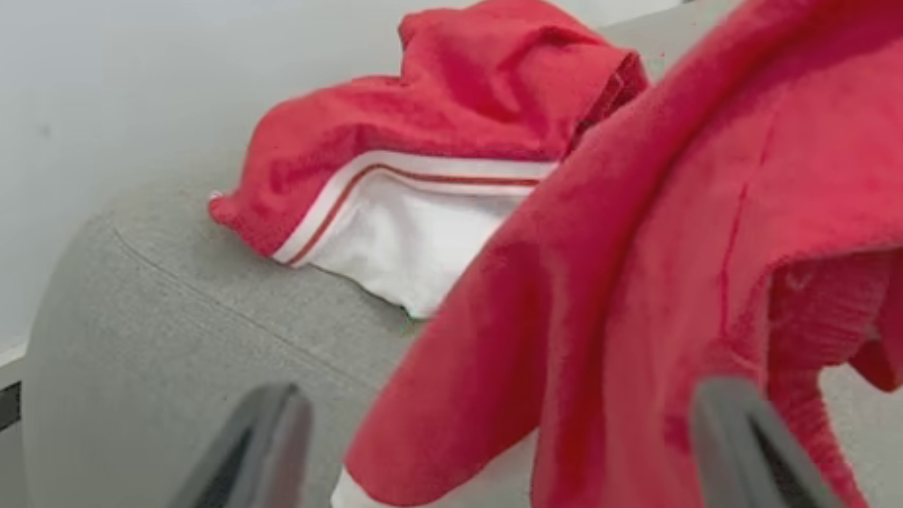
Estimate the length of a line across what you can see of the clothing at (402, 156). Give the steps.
True size ≈ 17.9 cm
Opposite edges: (300, 264), (547, 3)
Size in the image = sqrt((547 - 300)^2 + (264 - 3)^2) = 359 px
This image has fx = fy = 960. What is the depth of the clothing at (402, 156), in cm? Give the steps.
Distance from the camera = focal length * true size / size in the image = 960 * 17.9 / 359 = 47.9 cm
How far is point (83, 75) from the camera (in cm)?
71.3
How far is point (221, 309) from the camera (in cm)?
45.4
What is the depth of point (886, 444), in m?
0.418
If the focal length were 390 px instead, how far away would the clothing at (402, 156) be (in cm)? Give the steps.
Distance from the camera = focal length * true size / size in the image = 390 * 17.9 / 359 = 19.4 cm
